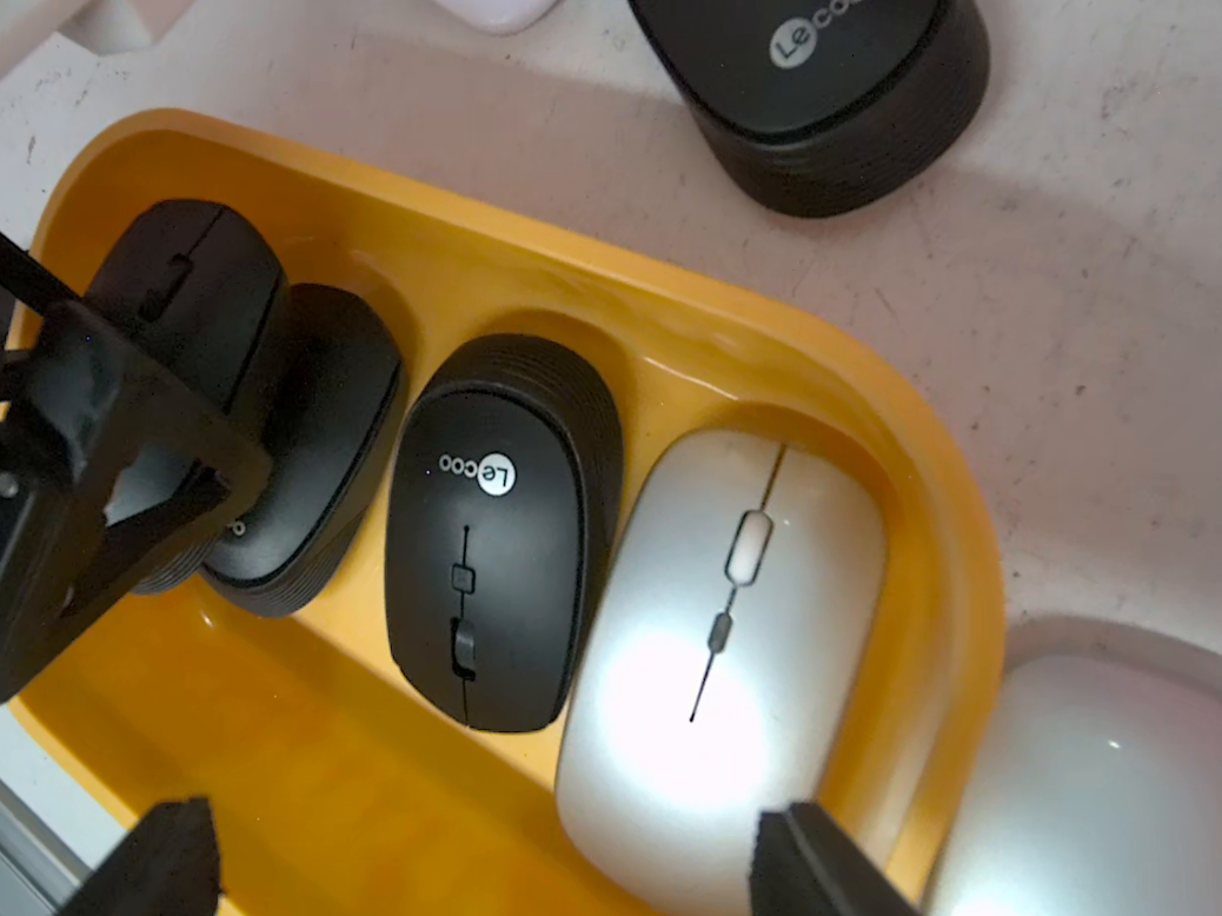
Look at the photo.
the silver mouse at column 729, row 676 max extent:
108 mm.
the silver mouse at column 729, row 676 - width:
56 mm.
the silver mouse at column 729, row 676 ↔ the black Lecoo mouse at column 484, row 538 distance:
65 mm.
